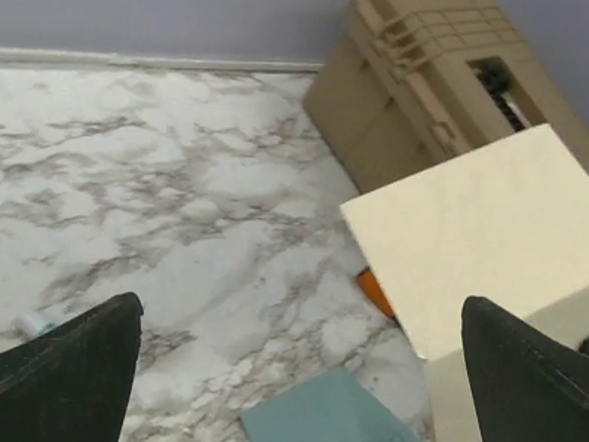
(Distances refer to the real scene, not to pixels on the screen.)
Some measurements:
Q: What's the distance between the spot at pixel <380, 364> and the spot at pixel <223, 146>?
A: 31.7 centimetres
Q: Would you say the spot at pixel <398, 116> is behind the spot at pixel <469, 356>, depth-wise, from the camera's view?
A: yes
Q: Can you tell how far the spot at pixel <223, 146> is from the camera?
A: 70.9 centimetres
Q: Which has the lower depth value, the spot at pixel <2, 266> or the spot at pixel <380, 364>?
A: the spot at pixel <2, 266>
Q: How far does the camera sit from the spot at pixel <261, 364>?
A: 58.8 centimetres
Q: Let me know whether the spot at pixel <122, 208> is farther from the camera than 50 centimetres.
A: yes
